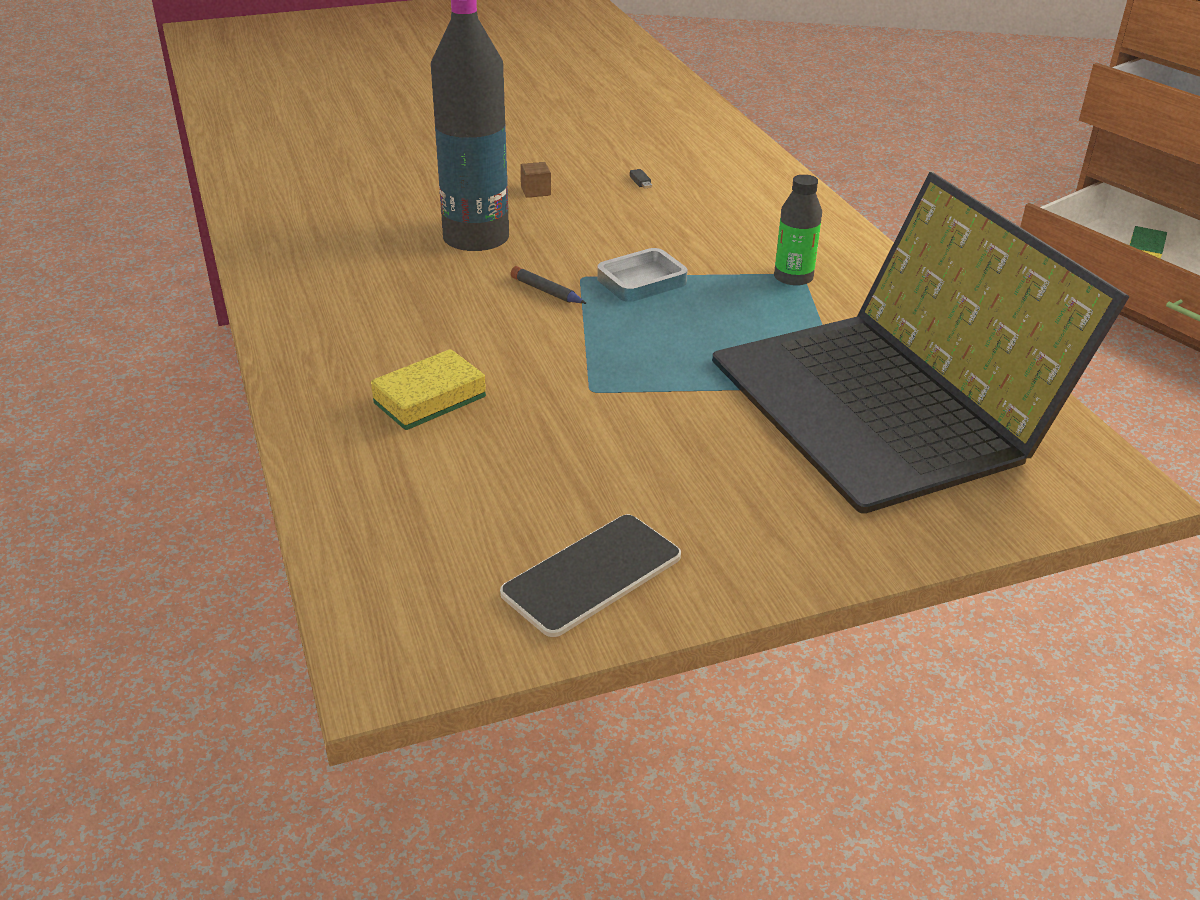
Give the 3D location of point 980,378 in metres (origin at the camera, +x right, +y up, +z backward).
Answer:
(0.400, 0.075, -1.279)

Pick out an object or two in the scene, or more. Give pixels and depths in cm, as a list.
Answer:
- plug (640, 178): 174.2 cm
- phone (589, 575): 108.2 cm

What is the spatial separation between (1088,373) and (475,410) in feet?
5.701

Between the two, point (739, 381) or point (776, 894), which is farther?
point (776, 894)

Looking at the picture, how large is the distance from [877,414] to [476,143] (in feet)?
1.967

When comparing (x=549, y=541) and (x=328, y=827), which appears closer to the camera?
(x=549, y=541)

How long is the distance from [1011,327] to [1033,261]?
6.9 cm

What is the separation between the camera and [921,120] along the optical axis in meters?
3.680

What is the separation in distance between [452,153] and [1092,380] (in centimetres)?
162.3

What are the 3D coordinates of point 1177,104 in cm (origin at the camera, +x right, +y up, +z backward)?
(113.2, 67.7, -238.3)

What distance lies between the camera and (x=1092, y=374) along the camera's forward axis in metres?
2.574

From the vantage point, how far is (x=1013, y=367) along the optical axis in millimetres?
1244

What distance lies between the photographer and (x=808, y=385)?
1.320 metres

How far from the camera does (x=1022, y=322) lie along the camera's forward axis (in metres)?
1.239

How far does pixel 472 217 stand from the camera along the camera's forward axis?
155.3cm

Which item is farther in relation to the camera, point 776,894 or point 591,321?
point 776,894

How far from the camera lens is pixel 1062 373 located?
119.5 cm

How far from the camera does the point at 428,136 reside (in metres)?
1.878
